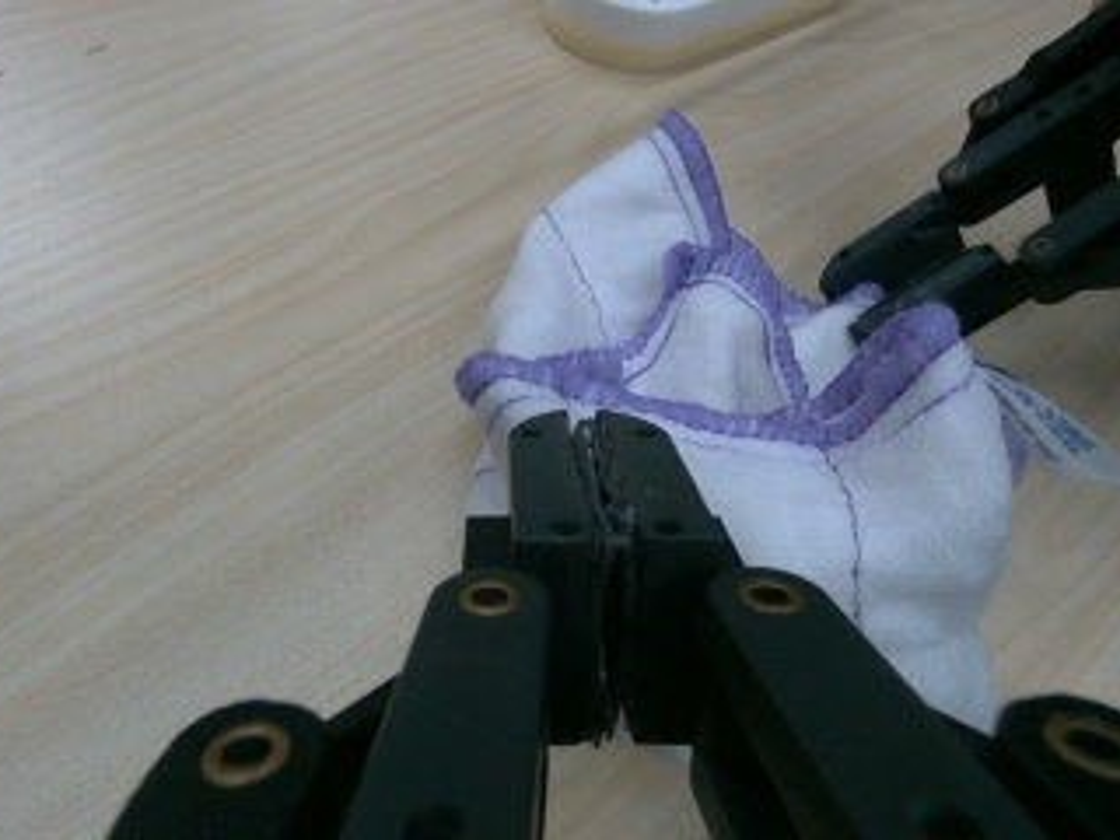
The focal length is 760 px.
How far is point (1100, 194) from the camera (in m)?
0.18
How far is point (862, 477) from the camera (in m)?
0.16
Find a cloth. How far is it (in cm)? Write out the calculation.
Location: (838, 435)
Edge pixels: (506, 285), (1009, 498)
Size in pixels = √((1009 - 506)² + (498 - 285)²) = 546 px
True size ≈ 12.1 cm
Depth = focal length · true size / size in pixels = 760 · 12.1 / 546 = 16.8 cm
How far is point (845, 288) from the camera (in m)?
0.23
